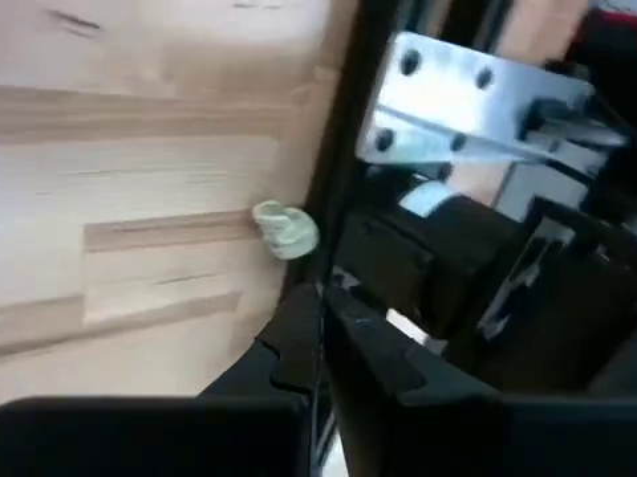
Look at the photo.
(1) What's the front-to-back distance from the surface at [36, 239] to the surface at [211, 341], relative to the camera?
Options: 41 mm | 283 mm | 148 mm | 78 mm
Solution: 78 mm
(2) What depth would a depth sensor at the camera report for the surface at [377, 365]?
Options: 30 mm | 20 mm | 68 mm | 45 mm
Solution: 68 mm
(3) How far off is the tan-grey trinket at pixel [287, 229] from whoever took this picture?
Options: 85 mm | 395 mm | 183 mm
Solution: 183 mm
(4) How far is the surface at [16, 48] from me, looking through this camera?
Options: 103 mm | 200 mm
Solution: 103 mm
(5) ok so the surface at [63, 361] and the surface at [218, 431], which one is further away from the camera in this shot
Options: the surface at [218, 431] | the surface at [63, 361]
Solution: the surface at [63, 361]
